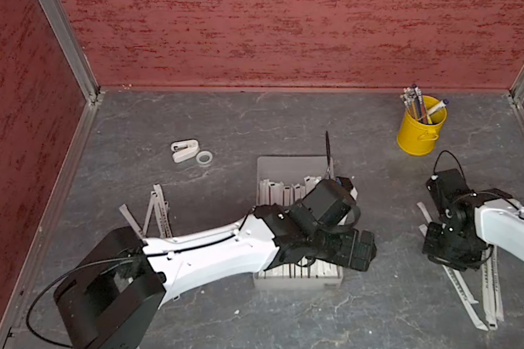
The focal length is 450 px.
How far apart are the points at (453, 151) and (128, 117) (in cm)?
83.6
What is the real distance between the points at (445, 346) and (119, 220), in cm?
70.5
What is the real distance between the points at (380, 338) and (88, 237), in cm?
63.1
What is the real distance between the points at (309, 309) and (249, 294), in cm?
12.0
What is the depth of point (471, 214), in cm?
66.4
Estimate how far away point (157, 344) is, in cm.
82.3
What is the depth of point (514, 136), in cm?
114.7
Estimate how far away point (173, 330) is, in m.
0.840
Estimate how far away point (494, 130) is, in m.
1.156
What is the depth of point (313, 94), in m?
1.232
